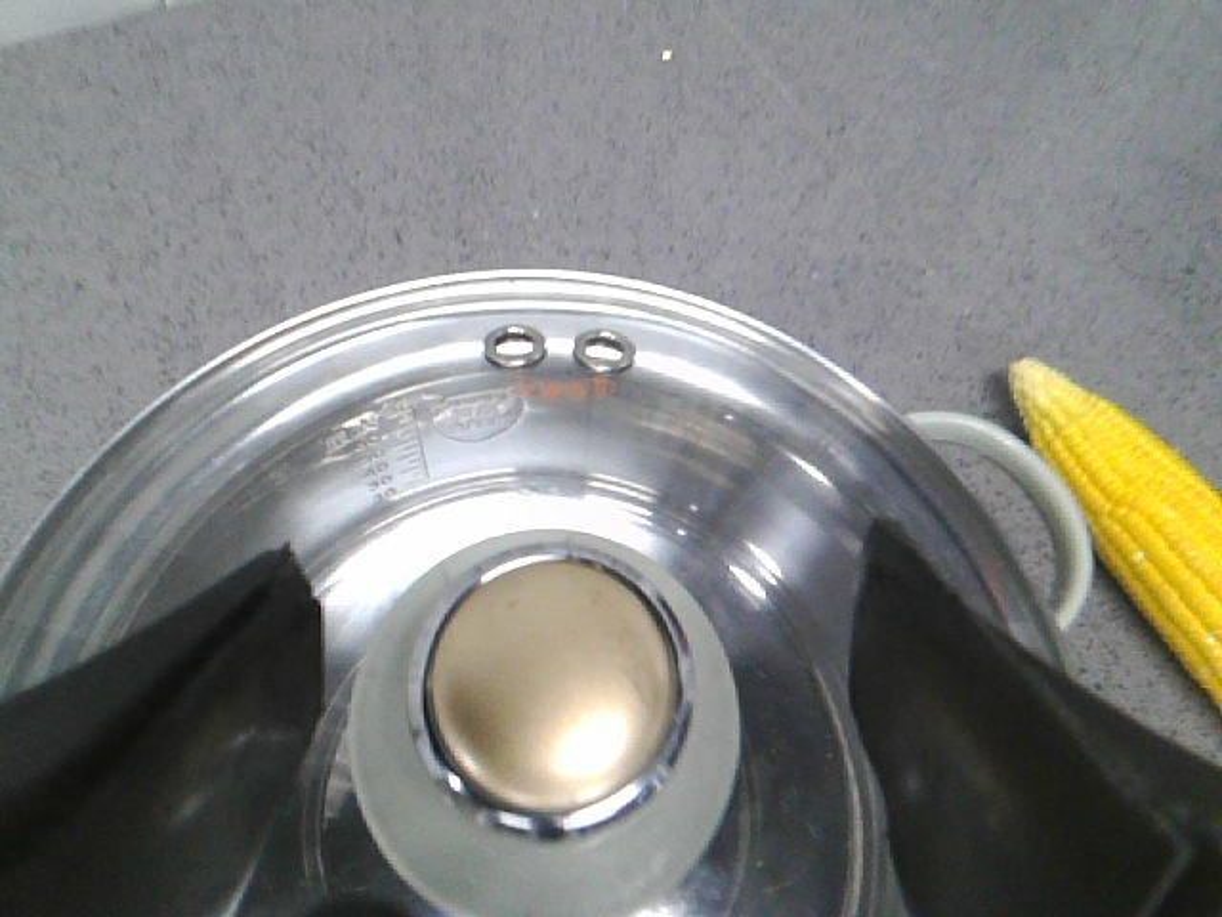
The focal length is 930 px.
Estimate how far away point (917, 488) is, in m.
0.237
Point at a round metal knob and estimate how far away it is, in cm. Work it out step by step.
Position in the image: (554, 677)
Edge pixels: (438, 743), (663, 630)
Span in the image = √((663 − 438)² + (743 − 630)²) = 252 px
Actual span ≈ 3.9 cm
Distance = focal length × actual span / span in the image = 930 × 3.9 / 252 = 14.4 cm
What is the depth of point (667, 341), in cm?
25.3
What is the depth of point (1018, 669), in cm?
8.3
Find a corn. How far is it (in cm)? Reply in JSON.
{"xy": [1152, 511], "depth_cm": 35.6}
